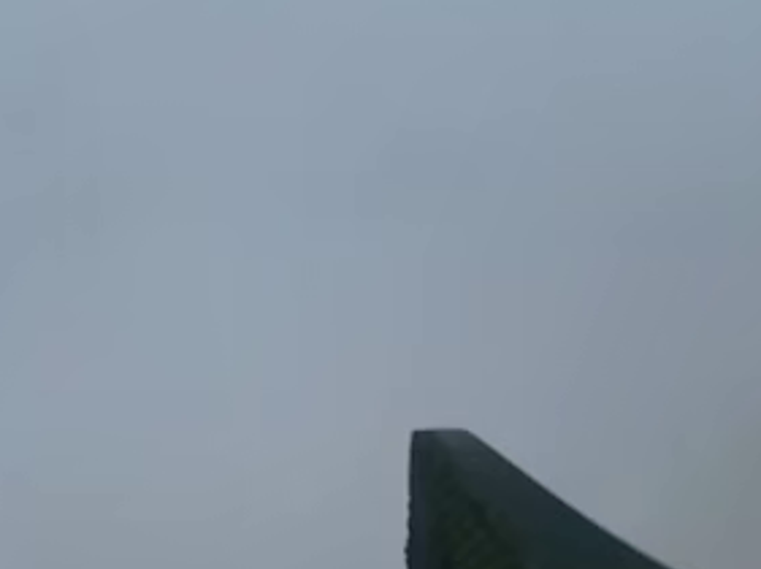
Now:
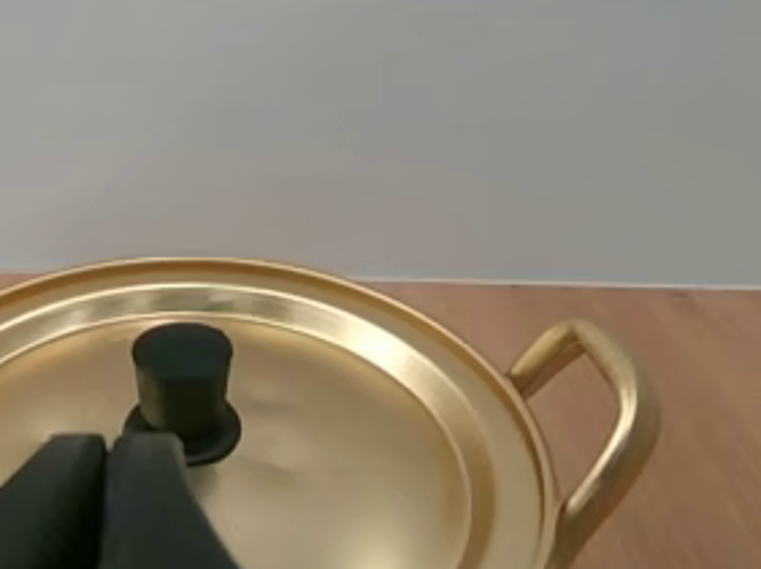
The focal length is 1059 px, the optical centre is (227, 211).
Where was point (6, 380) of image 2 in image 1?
out of view
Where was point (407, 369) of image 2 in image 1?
out of view
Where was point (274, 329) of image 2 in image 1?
out of view
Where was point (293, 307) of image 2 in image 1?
out of view
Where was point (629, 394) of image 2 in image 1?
out of view
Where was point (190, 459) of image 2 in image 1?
out of view
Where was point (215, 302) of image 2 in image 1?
out of view
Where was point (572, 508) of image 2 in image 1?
out of view
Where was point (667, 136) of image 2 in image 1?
out of view
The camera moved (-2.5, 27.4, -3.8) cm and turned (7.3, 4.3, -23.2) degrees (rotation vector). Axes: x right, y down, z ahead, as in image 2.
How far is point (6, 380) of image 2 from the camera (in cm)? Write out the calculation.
Match in image 1: out of view, so can't triangulate
Depth by eye ≈ 28.3 cm
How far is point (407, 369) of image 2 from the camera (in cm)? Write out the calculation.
Match in image 1: out of view, so can't triangulate
Depth by eye ≈ 28.3 cm
